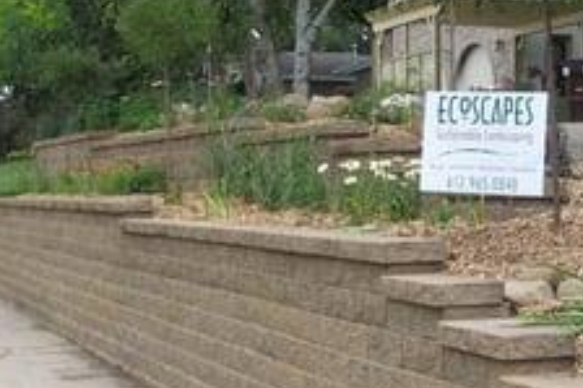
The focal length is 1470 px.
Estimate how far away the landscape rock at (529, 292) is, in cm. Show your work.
Endpoints: (504, 294), (554, 294)
Actual size ≈ 21.9 cm
Apparent size = 554 - 504 = 50 px
Depth = focal length × actual size / apparent size = 1470 × 21.9 / 50 = 643.9 cm
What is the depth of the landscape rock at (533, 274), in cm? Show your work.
Endpoints: (509, 269), (559, 276)
Actual size ≈ 23.2 cm
Apparent size = √((559 - 509)² + (276 - 269)²) = 50 px
Depth = focal length × actual size / apparent size = 1470 × 23.2 / 50 = 682.1 cm
